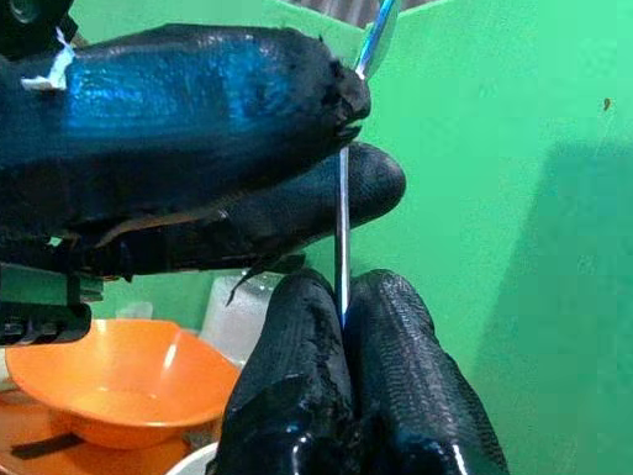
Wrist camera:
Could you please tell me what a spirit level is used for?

A spirit level is used to check whether a surface is perfectly horizontal or vertical.

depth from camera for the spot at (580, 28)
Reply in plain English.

The spot at (580, 28) sits about 13.9 inches away.

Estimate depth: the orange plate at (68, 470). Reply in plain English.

Close to 13.2 inches.

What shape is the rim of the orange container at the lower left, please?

Round

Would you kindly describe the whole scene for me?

Black gripper fingers surround a slender, shiny metal utensil in front of a bright green surface. At the lower left there is an orange bowl, with another orange item beneath it and a pale, translucent container behind it. Part of a white rim shows at the bottom edge.

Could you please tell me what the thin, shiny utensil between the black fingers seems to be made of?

It seems to be made of polished metal.

